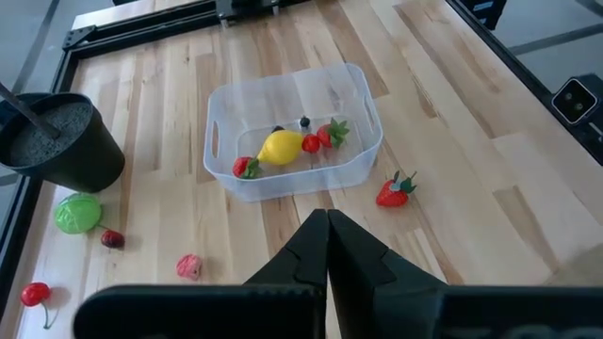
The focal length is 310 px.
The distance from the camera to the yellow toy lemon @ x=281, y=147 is 37.9 centimetres.
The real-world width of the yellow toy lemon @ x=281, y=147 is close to 4.9 centimetres.
